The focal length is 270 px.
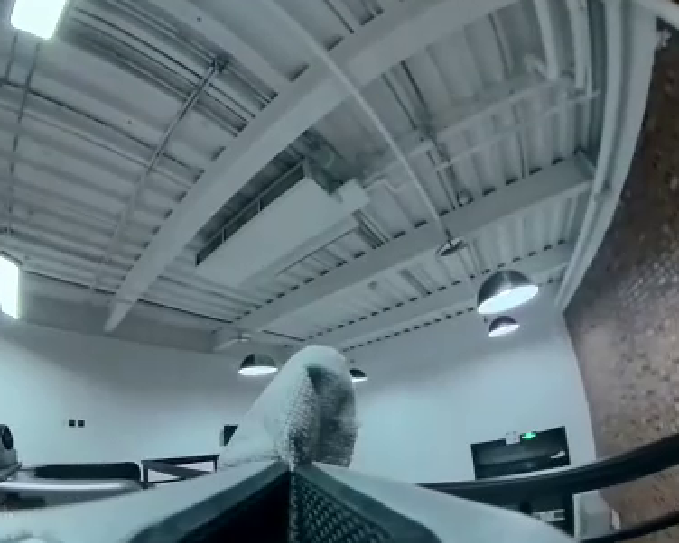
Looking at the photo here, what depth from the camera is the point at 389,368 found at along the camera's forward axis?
5.998 m

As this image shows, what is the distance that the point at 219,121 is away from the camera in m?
1.602

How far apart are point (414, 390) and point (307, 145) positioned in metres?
5.353

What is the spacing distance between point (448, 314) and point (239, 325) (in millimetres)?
4222

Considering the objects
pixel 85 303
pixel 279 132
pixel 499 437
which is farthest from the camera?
pixel 499 437

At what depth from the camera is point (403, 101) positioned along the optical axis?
1.748m

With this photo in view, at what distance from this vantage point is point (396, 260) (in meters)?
2.969

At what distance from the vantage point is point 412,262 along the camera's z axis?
296.2 cm

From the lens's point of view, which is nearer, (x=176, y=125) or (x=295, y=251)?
(x=176, y=125)

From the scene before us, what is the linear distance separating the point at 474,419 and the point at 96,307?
6.907 m

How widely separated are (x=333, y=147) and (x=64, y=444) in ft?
14.617

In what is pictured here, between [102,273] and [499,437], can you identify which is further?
[499,437]

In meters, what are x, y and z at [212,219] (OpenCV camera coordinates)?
(-1.099, -0.494, 2.277)

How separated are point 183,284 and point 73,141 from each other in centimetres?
205.6

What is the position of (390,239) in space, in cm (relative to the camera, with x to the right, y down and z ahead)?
(56.3, -36.0, 306.1)

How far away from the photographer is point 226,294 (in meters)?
3.457

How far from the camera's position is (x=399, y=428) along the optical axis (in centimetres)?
539.4

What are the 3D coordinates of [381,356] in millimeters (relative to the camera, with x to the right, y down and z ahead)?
(1023, 1944, 6187)

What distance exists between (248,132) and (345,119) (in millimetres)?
642

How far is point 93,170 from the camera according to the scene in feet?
4.992

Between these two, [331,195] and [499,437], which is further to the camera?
[499,437]

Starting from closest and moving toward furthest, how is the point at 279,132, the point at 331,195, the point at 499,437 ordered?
the point at 279,132 < the point at 331,195 < the point at 499,437

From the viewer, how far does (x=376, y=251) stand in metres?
3.127
